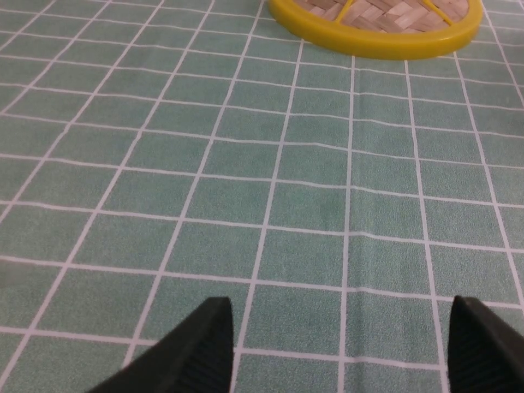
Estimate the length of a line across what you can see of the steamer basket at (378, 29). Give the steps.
True size: about 18.4 cm
Edge pixels: (288, 30), (477, 30)
Size in pixels = 477 - 288 = 189 px
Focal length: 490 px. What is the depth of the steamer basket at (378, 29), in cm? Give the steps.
Depth = focal length * true size / size in pixels = 490 * 18.4 / 189 = 47.7 cm
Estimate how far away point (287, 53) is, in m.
0.449
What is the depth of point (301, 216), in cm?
30.3
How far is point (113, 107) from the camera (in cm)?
36.9
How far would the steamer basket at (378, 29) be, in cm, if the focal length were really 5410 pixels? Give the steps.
Depth = focal length * true size / size in pixels = 5410 * 18.4 / 189 = 526.7 cm
